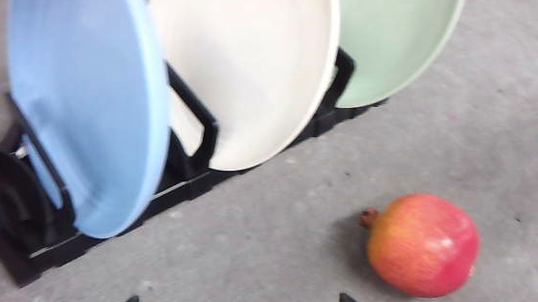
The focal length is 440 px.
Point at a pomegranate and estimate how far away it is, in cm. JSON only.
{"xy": [423, 245], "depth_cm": 31.9}
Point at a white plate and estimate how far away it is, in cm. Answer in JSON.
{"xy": [249, 40], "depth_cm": 37.0}
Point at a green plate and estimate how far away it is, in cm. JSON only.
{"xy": [399, 16], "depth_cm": 41.1}
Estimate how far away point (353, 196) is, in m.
0.419
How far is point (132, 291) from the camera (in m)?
0.341
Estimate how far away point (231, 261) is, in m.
0.364
